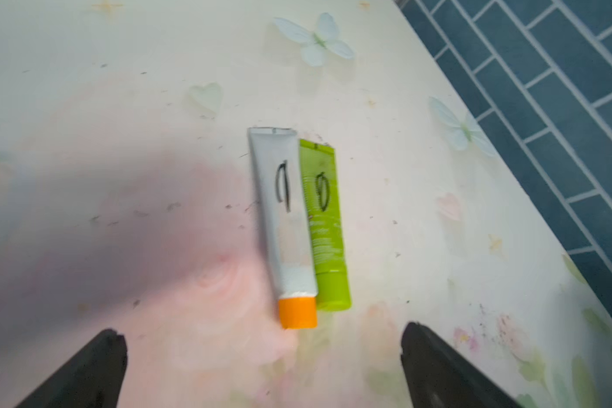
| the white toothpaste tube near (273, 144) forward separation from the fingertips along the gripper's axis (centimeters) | 19.0 |
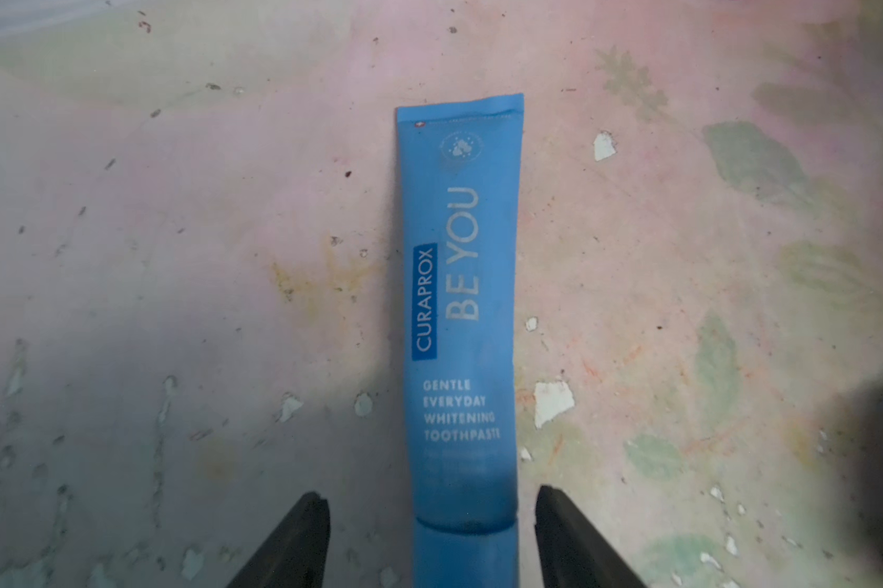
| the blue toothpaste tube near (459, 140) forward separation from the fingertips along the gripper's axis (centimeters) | 6.0 |
